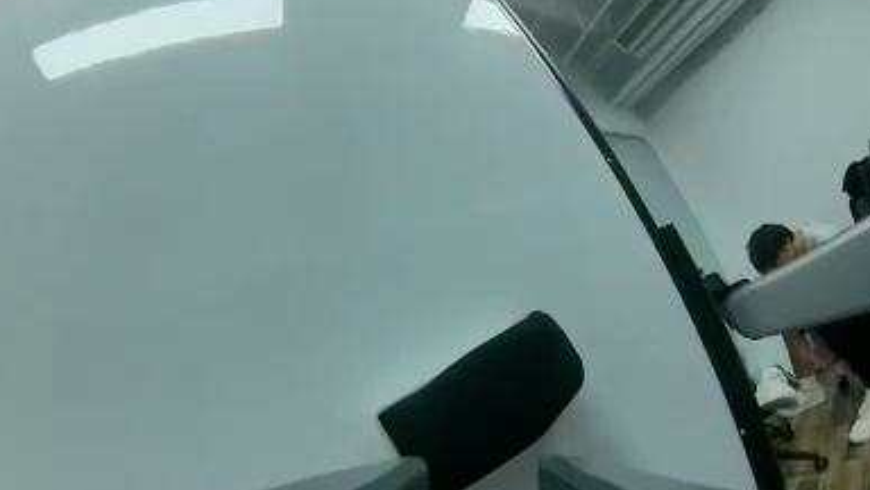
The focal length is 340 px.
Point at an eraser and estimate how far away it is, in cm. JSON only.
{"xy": [483, 404], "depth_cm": 15.5}
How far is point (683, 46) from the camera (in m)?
2.476
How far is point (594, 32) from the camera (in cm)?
276.6
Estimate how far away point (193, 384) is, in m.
0.130
